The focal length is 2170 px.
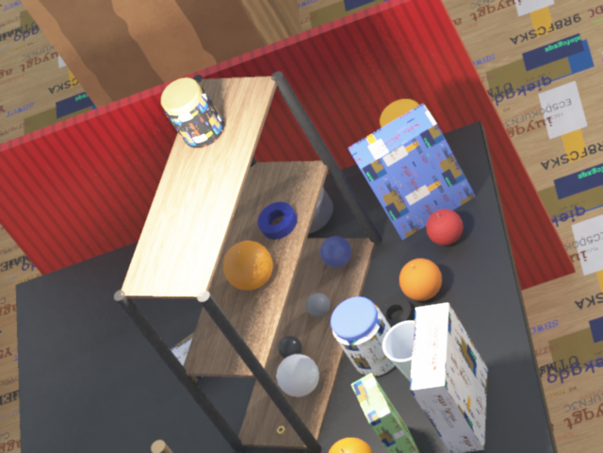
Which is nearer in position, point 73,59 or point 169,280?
point 169,280

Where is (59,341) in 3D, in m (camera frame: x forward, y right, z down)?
(4.072, -0.454, 0.215)

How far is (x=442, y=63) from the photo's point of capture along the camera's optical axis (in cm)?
406.3

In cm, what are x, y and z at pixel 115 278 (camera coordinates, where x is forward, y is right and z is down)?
(411.2, -35.3, 9.9)

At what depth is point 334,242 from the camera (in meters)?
3.87

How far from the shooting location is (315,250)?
3.95 m

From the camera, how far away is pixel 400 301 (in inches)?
149.28

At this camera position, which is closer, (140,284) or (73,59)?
(140,284)

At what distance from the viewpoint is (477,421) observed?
3555mm

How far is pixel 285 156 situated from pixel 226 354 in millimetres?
727

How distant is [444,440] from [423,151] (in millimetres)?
526

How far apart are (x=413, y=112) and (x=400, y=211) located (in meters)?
0.19

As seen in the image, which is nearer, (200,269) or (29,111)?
(200,269)

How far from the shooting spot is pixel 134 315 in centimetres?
344.7

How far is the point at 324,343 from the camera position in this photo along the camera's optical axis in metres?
3.82

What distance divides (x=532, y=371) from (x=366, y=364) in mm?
287

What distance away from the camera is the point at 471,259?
3812mm

